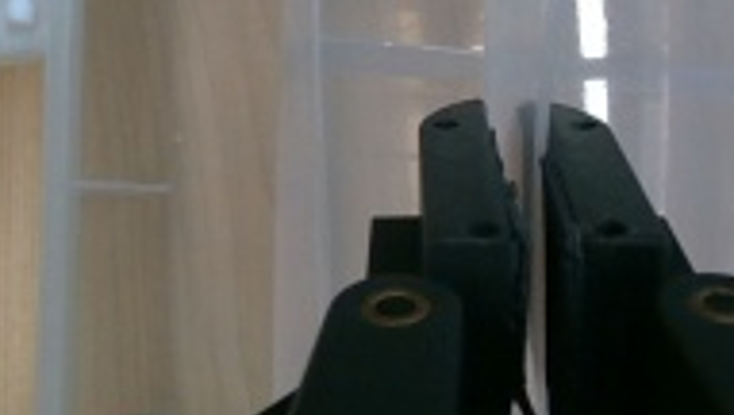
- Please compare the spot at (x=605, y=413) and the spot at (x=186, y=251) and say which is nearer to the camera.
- the spot at (x=605, y=413)
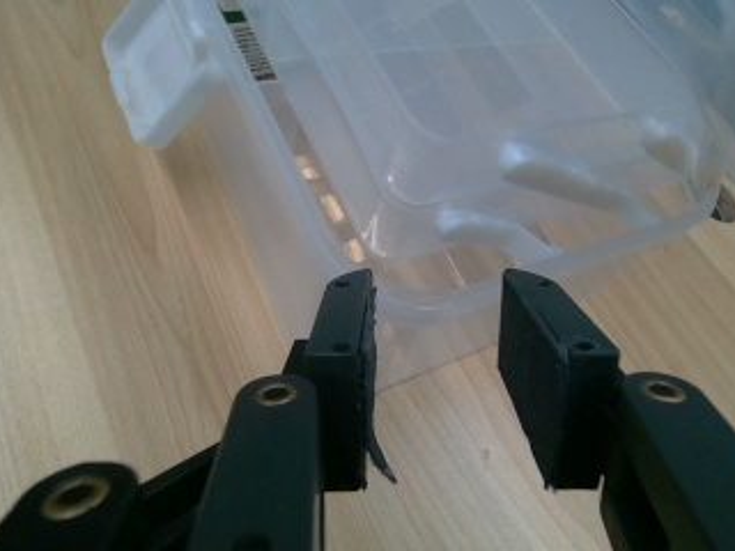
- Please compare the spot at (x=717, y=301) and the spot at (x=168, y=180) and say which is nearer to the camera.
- the spot at (x=168, y=180)
